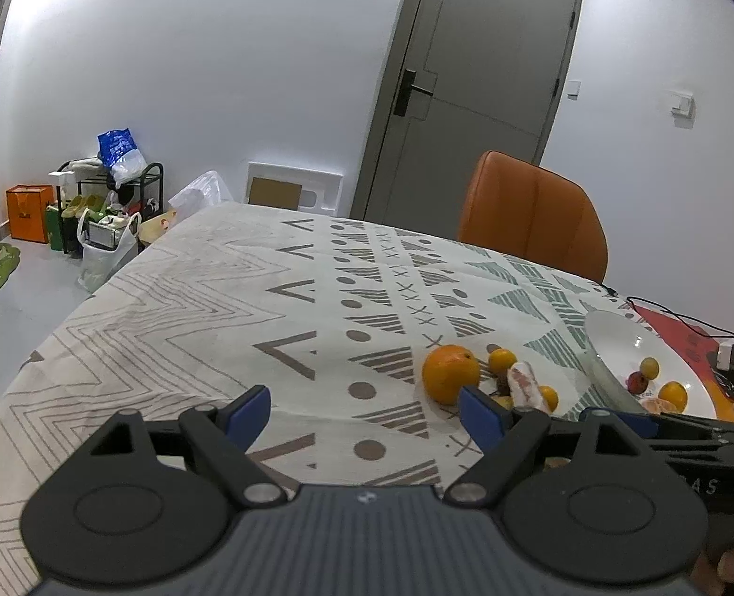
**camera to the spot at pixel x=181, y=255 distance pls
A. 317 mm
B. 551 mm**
A

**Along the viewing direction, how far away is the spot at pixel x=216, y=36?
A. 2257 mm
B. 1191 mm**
B

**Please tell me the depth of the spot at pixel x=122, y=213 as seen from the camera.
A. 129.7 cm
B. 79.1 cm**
A

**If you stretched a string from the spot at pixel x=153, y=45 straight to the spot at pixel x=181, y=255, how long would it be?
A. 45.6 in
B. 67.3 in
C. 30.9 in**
B

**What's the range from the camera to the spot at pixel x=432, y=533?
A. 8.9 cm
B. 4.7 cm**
B

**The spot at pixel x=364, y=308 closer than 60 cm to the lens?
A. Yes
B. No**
A

